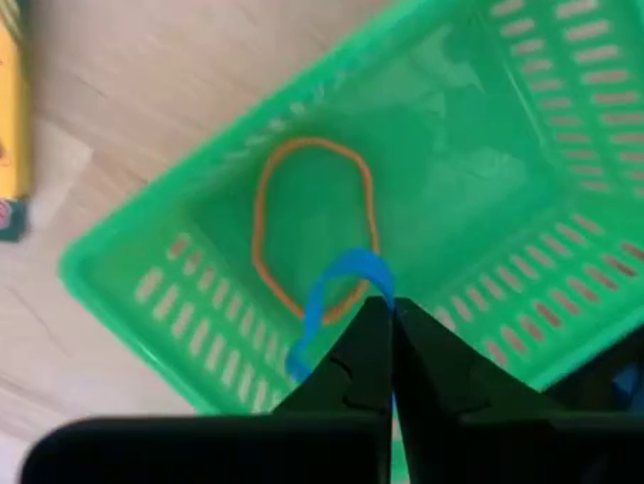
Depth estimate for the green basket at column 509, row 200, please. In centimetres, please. 17.4
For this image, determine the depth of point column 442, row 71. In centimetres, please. 15.7
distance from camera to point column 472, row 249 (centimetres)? 18.0
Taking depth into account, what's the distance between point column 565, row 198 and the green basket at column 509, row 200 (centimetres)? 2.2
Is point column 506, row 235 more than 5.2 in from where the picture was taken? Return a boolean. True
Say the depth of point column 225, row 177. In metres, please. 0.162
